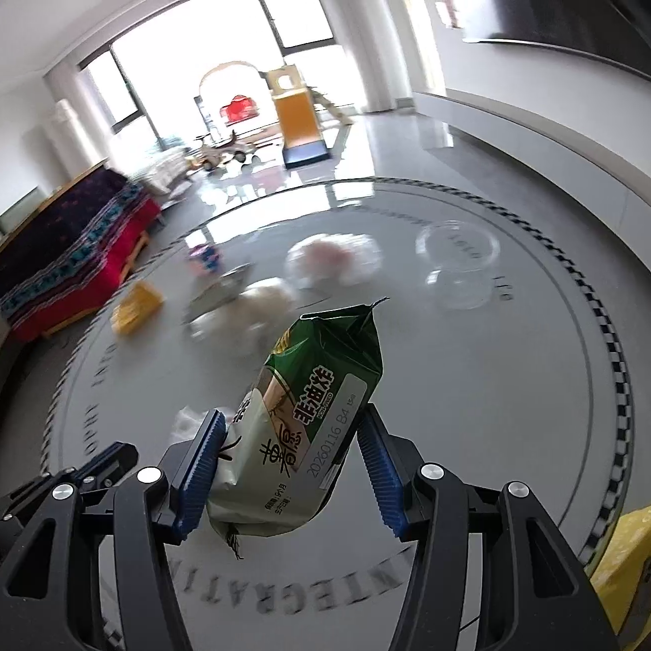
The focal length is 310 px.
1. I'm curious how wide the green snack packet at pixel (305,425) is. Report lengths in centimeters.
To grasp the green snack packet at pixel (305,425), the gripper must open about 4.0 centimeters.
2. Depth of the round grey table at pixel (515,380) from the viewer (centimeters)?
In this image, the depth of the round grey table at pixel (515,380) is roughly 20.9 centimeters.
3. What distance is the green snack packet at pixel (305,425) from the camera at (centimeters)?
The green snack packet at pixel (305,425) has a depth from the camera of 10.0 centimeters.
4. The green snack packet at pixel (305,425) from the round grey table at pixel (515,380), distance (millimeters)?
As the crow flies, the green snack packet at pixel (305,425) to the round grey table at pixel (515,380) is 215 millimeters.
